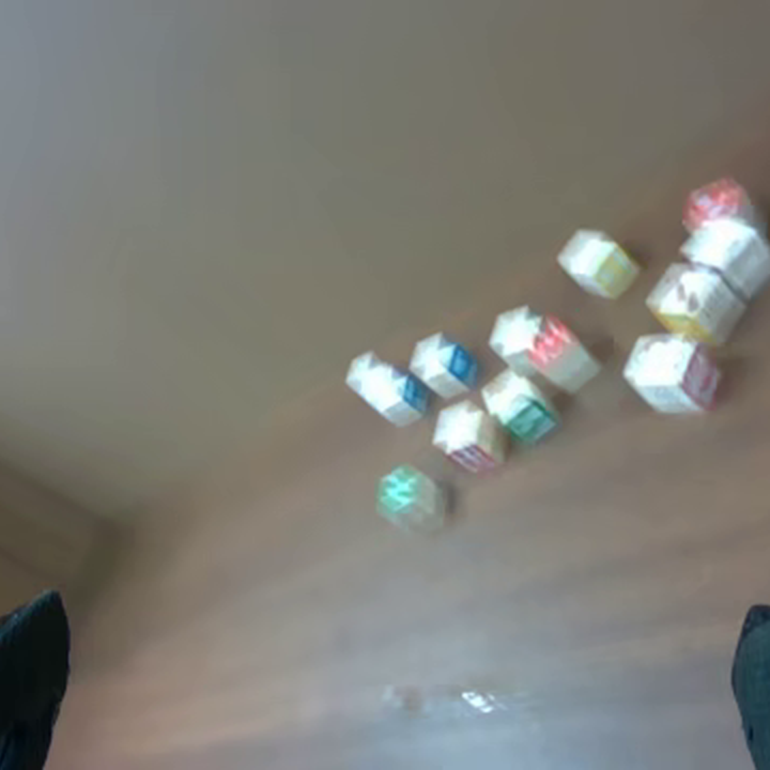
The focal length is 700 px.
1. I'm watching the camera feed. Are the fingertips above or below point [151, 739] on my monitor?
Above.
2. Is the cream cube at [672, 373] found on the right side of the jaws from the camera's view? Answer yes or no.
Yes.
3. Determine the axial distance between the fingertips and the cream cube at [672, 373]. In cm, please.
Approximately 27 cm.
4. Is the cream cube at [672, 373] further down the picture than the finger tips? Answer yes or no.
No.
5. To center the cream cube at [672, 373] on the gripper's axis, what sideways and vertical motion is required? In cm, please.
Right: 14 cm, down: 8 cm.
